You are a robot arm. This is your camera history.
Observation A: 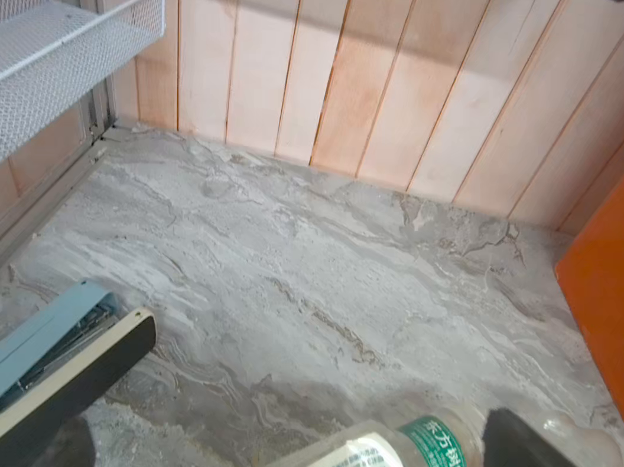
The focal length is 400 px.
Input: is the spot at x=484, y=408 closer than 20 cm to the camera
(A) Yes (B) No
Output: (B)
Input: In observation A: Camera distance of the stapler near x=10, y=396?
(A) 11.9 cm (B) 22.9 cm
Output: (B)
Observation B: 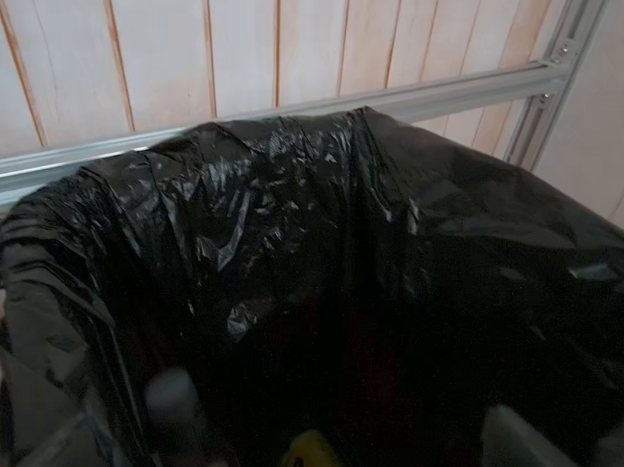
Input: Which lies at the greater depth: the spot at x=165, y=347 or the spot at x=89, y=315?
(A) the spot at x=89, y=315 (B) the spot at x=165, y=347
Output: (B)
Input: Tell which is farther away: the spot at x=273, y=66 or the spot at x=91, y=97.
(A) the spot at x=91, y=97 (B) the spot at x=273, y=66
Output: (B)
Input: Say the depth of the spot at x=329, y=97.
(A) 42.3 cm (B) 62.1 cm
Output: (A)
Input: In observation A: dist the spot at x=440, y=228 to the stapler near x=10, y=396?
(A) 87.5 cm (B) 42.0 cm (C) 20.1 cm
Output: (B)
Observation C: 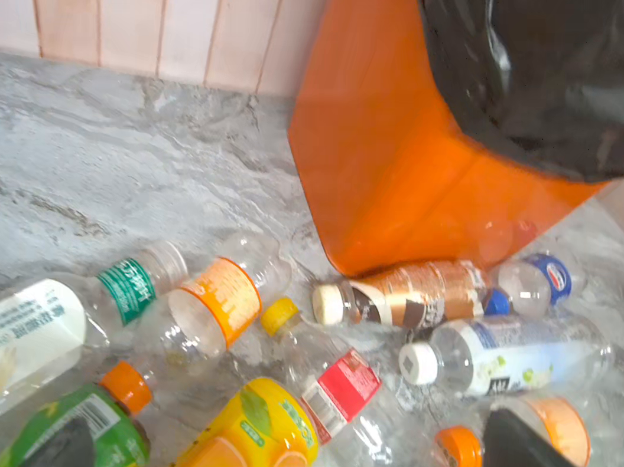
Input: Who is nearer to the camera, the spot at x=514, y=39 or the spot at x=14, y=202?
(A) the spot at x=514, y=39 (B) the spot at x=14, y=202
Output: (A)
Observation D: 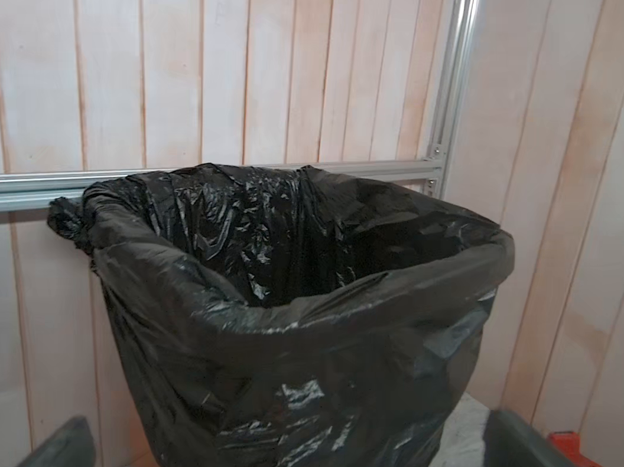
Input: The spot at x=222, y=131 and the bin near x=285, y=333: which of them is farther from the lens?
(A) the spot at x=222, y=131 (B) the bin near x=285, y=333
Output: (A)
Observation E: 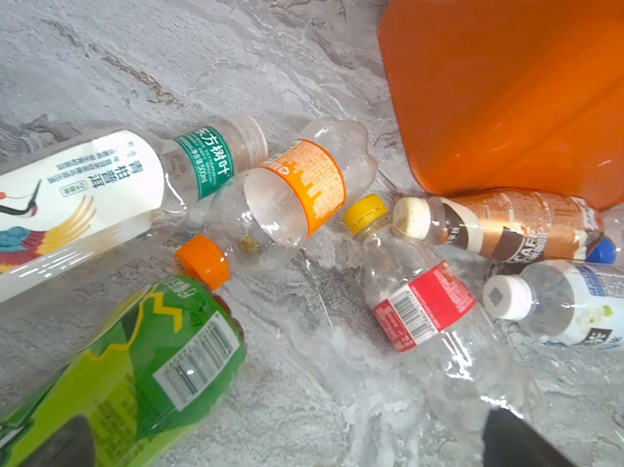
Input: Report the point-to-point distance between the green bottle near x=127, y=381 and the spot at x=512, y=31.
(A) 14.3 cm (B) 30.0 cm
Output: (B)
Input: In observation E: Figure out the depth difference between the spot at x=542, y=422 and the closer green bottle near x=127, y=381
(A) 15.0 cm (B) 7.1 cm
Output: (A)
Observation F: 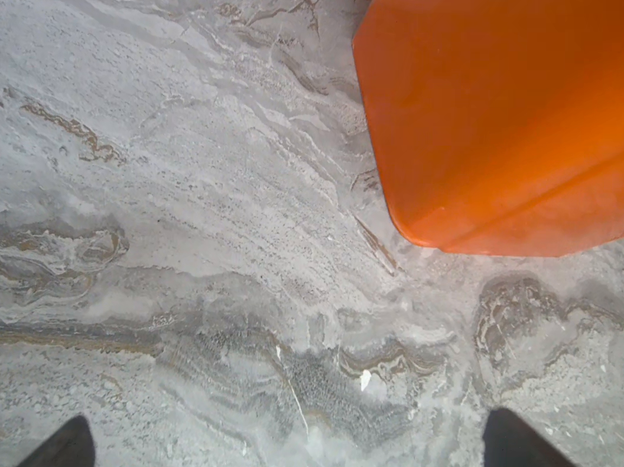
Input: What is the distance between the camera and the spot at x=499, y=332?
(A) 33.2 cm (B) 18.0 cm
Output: (A)
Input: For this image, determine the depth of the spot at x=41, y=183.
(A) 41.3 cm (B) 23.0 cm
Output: (B)
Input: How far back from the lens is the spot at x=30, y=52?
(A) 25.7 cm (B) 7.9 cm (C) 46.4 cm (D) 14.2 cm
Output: (A)
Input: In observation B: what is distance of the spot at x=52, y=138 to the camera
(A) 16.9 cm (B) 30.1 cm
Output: (B)
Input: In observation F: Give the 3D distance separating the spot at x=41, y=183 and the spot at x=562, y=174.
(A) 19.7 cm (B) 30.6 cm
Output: (B)
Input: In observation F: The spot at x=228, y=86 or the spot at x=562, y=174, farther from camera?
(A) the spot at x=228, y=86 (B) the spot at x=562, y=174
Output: (A)
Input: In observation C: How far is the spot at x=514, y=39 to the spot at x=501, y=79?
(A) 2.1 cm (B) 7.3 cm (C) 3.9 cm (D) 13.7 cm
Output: (A)
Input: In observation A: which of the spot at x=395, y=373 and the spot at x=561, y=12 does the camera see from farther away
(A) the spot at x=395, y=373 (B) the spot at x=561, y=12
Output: (B)
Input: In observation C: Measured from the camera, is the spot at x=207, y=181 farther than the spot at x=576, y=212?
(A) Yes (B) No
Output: (B)
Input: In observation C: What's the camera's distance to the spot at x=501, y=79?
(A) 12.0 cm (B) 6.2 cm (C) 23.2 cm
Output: (C)
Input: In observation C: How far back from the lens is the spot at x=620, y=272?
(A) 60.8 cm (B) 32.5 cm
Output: (A)
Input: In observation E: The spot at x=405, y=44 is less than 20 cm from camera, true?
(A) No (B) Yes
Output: (A)
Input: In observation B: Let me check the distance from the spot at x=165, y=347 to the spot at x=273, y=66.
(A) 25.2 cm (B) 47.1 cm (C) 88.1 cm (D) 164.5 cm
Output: (A)
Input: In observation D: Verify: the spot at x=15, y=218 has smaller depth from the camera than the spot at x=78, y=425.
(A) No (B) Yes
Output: (A)
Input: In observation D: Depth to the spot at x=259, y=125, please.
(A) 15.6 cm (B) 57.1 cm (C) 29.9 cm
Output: (B)
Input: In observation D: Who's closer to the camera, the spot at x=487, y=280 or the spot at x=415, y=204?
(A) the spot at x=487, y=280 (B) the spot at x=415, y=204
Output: (A)
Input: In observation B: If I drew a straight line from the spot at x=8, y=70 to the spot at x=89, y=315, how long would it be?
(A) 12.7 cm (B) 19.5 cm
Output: (B)
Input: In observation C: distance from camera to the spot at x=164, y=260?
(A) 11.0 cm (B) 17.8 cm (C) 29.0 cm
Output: (C)
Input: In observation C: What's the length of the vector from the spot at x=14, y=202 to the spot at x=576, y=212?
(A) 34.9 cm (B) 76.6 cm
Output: (B)
